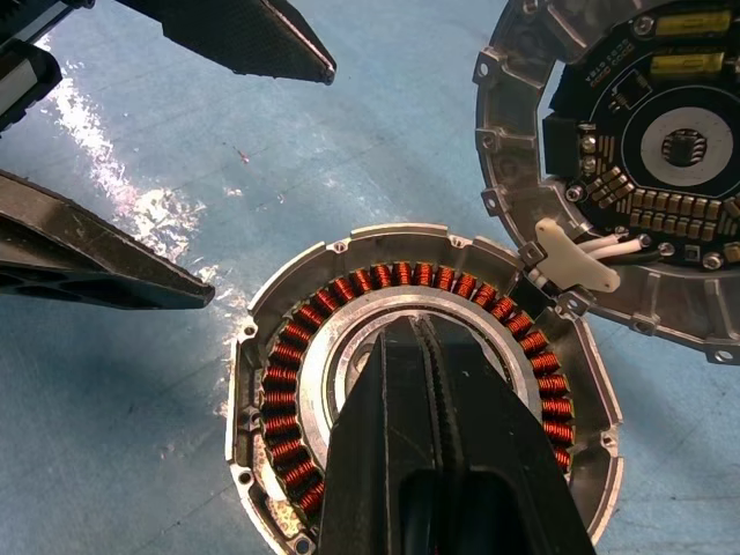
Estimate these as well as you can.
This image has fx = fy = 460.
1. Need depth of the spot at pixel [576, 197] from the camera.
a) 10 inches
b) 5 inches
b) 5 inches
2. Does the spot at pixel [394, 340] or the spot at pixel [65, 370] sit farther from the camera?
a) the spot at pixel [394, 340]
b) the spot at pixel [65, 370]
b) the spot at pixel [65, 370]
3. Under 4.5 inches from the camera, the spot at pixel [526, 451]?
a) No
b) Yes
b) Yes
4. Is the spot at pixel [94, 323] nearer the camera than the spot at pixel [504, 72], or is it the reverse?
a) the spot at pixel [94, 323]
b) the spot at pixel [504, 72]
b) the spot at pixel [504, 72]
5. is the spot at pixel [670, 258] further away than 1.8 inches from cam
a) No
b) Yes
b) Yes
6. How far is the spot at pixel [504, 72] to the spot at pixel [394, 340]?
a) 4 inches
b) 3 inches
b) 3 inches
